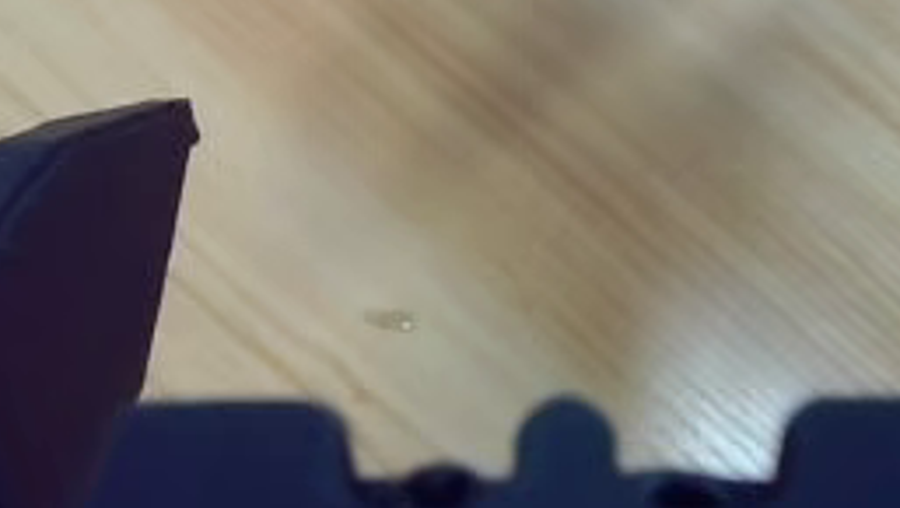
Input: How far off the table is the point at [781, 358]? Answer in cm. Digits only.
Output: 0.0
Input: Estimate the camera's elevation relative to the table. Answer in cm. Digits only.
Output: 26.7
